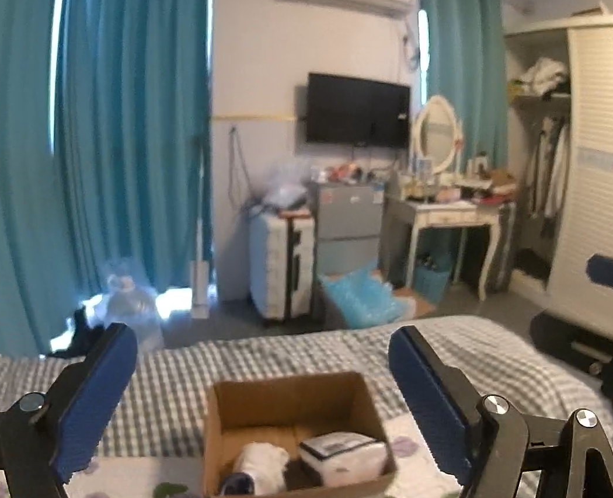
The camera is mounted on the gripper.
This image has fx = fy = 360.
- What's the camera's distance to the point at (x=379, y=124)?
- Approximately 7.0 feet.
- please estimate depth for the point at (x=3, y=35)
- That's 2.8 feet.
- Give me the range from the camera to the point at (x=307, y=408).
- Roughly 1.6 feet.
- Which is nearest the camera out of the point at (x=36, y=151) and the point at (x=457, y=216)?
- The nearer one is the point at (x=36, y=151).
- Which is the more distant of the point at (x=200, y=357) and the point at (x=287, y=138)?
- the point at (x=287, y=138)
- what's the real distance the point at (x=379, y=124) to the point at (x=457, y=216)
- 2.5 feet
